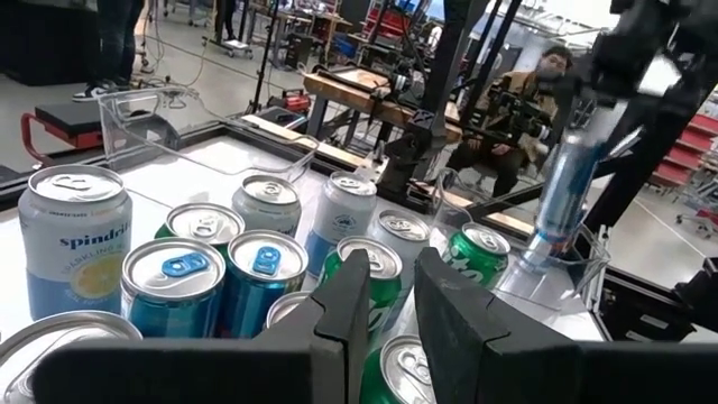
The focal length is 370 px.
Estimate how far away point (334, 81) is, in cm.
194.0
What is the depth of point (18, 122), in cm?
224.0
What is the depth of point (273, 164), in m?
0.70
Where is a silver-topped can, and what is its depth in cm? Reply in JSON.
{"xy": [265, 198], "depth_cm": 32.9}
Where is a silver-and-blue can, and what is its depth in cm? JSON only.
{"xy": [173, 267], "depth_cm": 20.6}
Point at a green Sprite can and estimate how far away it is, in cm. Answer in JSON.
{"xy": [385, 262], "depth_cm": 29.8}
